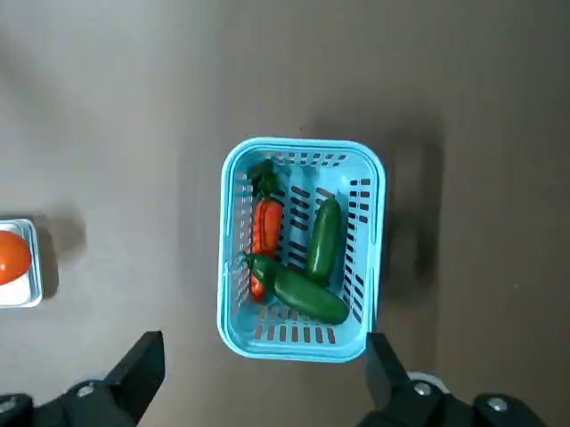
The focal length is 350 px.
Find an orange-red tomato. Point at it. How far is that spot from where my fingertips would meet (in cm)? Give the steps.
Where the fingertips would meet: pixel (267, 335), depth: about 15.6 cm
Orange-red tomato: pixel (14, 251), depth: about 50.6 cm
Forward = object depth - fingertip depth = 50.6 - 15.6 = 35.0 cm
Right of the fingertips: about -39.3 cm
Down from the fingertips: about -0.1 cm
Straight-line distance = sqrt(forward^2 + right^2 + down^2) = sqrt(35.0^2 + (-39.3)^2 + (-0.1)^2) = 52.6 cm
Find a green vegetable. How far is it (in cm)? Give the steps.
Pixel: (291, 286)
Edge pixels: (246, 257), (343, 321)
Size in the image = sqrt((343 - 246)^2 + (321 - 257)^2) = 116 px
Physical size: about 17.3 cm
Depth = focal length * physical size / size in the image = 350 * 17.3 / 116 = 52.2 cm
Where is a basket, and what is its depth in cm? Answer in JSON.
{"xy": [317, 169], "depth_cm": 56.6}
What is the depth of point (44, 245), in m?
0.586
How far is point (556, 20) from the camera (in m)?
0.542
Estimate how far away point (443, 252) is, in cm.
57.4
